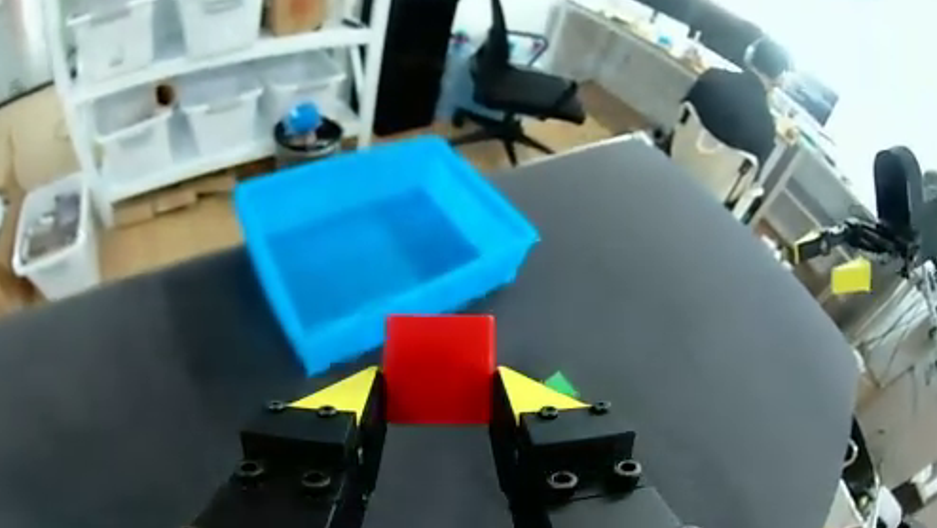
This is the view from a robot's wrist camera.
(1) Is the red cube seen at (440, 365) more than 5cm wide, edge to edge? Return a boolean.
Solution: False
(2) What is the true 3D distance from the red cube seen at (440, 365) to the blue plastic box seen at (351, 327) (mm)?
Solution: 167mm.
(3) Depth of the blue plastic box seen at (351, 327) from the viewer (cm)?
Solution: 26.5cm.
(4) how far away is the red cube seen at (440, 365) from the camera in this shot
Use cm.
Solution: 11.3cm.
